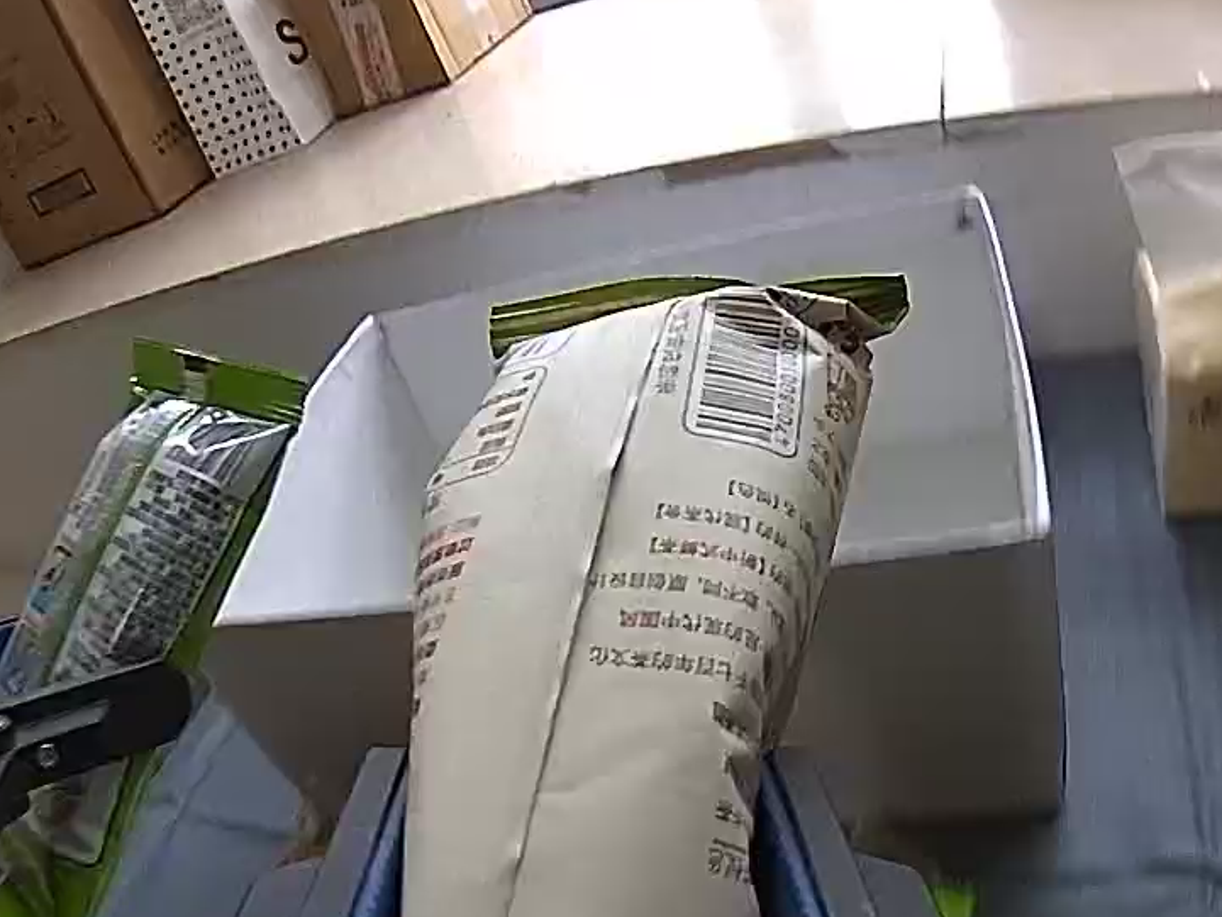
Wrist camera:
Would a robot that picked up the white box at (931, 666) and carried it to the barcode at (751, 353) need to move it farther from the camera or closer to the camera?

Closer.

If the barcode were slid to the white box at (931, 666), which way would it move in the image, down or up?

Down.

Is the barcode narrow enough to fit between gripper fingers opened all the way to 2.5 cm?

Yes.

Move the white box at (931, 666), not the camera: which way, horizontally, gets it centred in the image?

Left.

